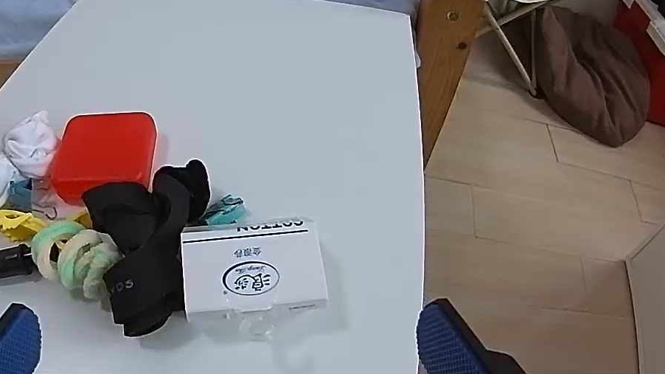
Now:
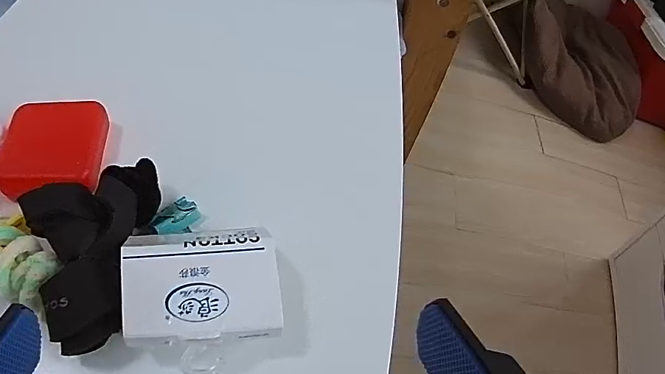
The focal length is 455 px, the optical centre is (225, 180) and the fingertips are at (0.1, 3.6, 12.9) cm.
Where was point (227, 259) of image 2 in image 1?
[276, 240]
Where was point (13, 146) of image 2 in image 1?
[68, 153]
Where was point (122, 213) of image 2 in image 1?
[178, 207]
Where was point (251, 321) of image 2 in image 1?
[299, 294]
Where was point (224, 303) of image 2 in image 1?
[275, 278]
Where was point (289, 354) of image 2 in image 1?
[331, 330]
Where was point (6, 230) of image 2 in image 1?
[69, 225]
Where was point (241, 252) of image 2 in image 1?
[288, 234]
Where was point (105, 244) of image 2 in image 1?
[163, 234]
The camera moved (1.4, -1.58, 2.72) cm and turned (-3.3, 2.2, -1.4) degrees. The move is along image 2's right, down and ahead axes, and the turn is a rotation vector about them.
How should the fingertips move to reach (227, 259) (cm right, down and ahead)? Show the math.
Same point in image 1: (276, 240)
Lens distortion: small
Without the rotation = (276, 240) rotated by (3.3, -2.2, 1.4) degrees = (257, 214)
Disparity in y = 214 − 259 = -45 px
Pixels from centre = 214 − 180 = 34 px
Depth = (focal length × move down − pixels from centre × move ahead) ÷ disparity = (455 × (-1.58) − 34 × 2.72) ÷ (-45) = (-718.9 − 92.48) ÷ (-45) = -811.38 ÷ (-45) = 18.0 cm
Right of the camera = (x − centre x) × depth ÷ focal length = (227 − 225) × 18.0 ÷ 455 = 0.1 cm
Down from the camera = (y − centre y) × depth ÷ focal length = (259 − 180) × 18.0 ÷ 455 = 3.1 cm
From the fingertips = (right, down, depth) − fingertips = (0.1, 3.1, 18.0) − (0.1, 3.6, 12.9) = (0.0, -0.5, 5.1) cm
Would the fingertips close on that exact spot? no
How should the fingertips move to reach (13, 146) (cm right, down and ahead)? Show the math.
Same point in image 1: (68, 153)
Lens distortion: too large to triangulate
Depth by eye ≈ 24.4 cm
Right of the camera ≈ -12.3 cm
Down from the camera ≈ -2.0 cm
From the fingertips = (right, down, depth) − fingertips = (-12.3, -2.0, 24.4) − (0.1, 3.6, 12.9) = (-12.4, -5.6, 11.5) cm
Would the fingertips close on that exact spot? no
